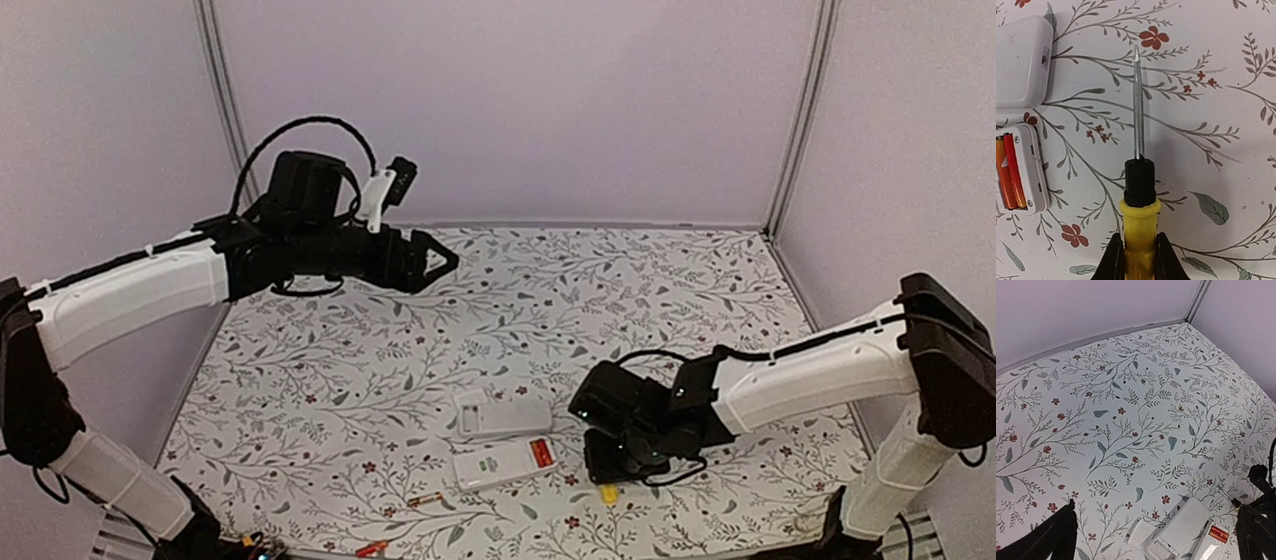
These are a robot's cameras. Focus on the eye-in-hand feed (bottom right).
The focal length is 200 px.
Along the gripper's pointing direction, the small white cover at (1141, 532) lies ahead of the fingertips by 4.7 inches.
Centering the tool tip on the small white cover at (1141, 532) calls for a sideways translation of 1.0 inches left.
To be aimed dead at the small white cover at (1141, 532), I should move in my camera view down.
